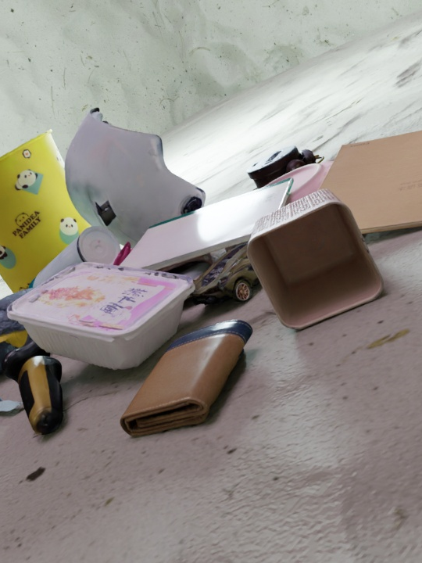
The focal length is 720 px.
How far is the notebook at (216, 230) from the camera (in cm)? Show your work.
Edge pixels: (123, 261), (287, 202)
Physical size parallel to the image plane: about 21.3 cm
Apparent size = sqrt((287 - 123)^2 + (261 - 202)^2) = 174 px
Distance = focal length * physical size / apparent size = 720 * 21.3 / 174 = 88.1 cm
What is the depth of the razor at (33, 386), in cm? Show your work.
Edge pixels: (18, 348), (58, 428)
Physical size parallel to the image plane: about 9.4 cm
Apparent size = sqrt((58 - 18)^2 + (428 - 348)^2) = 89 px
Distance = focal length * physical size / apparent size = 720 * 9.4 / 89 = 76.0 cm
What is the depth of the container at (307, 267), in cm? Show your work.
Edge pixels: (286, 205), (338, 314)
Physical size parallel to the image plane: about 10.9 cm
Apparent size = sqrt((338 - 286)^2 + (314 - 205)^2) = 121 px
Distance = focal length * physical size / apparent size = 720 * 10.9 / 121 = 64.9 cm
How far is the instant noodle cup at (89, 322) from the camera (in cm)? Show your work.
Edge pixels: (11, 304), (177, 328)
Physical size parallel to the image plane: about 17.9 cm
Apparent size = sqrt((177 - 11)^2 + (328 - 304)^2) = 168 px
Distance = focal length * physical size / apparent size = 720 * 17.9 / 168 = 76.7 cm
